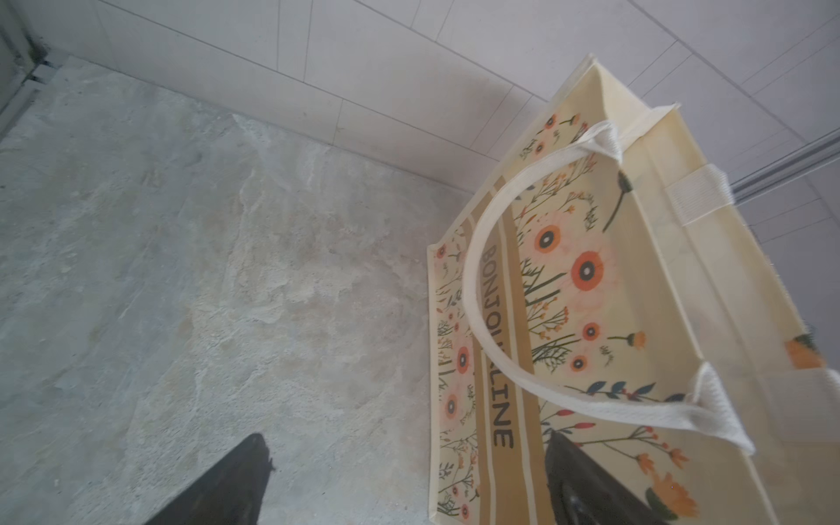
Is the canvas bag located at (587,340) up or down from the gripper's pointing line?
Down
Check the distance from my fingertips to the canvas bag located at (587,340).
Approximately 17.0 cm
